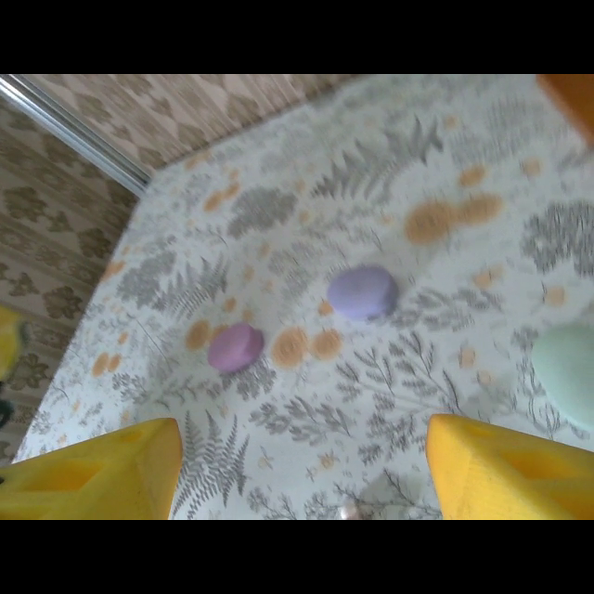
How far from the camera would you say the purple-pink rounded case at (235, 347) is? roughly 35.8 cm
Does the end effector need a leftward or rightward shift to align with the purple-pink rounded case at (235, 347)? left
